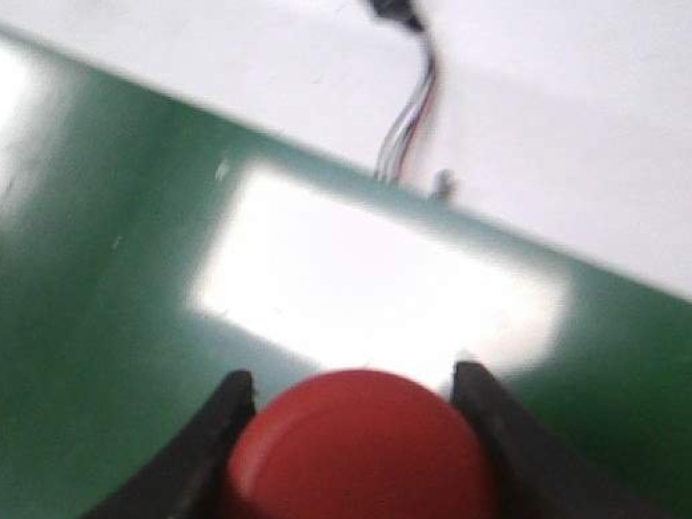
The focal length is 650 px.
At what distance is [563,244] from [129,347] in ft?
0.547

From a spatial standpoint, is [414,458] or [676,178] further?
[676,178]

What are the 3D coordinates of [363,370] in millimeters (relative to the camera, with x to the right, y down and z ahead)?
(3, 15, 92)

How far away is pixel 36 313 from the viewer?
22.4cm

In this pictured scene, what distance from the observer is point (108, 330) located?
21.7 cm

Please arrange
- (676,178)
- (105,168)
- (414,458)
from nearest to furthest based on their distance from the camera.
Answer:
(414,458), (105,168), (676,178)

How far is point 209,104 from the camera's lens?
308 mm

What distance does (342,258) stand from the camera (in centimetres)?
20.5

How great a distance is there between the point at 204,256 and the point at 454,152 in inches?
4.74

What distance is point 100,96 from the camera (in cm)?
23.5

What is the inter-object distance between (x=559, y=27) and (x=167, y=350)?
0.686ft

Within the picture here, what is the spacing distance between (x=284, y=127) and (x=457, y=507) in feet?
0.781

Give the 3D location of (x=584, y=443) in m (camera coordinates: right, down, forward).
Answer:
(0.065, 0.050, 0.180)

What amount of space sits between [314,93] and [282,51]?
28 millimetres

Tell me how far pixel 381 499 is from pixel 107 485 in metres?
0.155

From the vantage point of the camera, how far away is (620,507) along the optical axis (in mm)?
71

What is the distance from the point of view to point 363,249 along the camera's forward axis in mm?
204

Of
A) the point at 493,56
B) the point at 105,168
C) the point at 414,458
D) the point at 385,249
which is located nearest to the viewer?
the point at 414,458

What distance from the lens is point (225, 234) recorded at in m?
0.215

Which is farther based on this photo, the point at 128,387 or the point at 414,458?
the point at 128,387

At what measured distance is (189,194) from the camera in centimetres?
22.0

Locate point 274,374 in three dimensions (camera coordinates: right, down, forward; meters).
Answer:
(-0.022, 0.035, 0.203)
